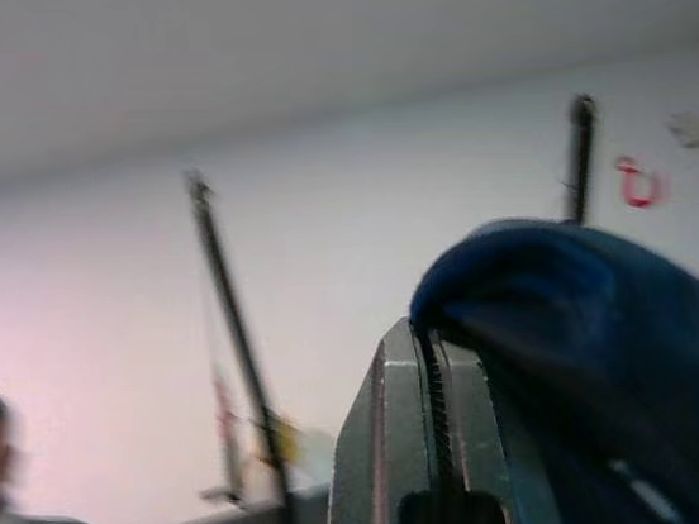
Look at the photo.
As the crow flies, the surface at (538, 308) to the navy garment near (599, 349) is 12 millimeters.
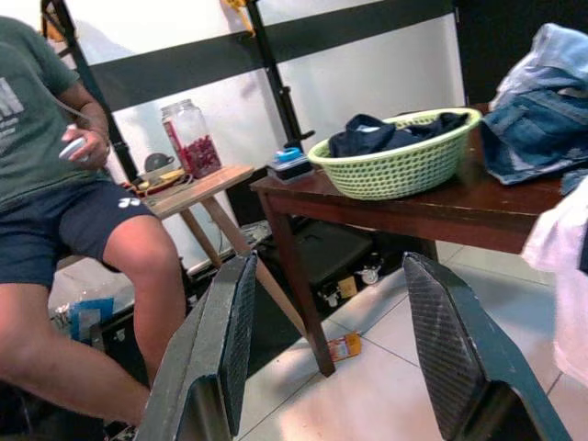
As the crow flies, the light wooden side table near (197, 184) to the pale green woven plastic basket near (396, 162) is 737 millimeters.
